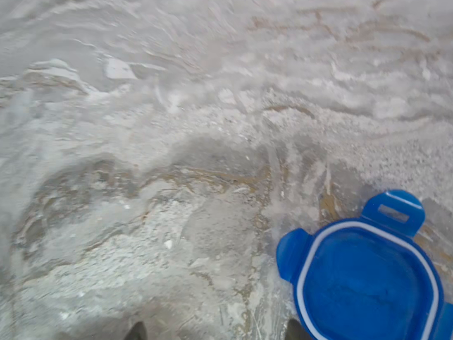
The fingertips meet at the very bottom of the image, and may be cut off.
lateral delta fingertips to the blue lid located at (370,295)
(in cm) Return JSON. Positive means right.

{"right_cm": 9.9}

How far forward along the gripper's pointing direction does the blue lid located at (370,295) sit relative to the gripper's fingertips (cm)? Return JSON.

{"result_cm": 6.9}

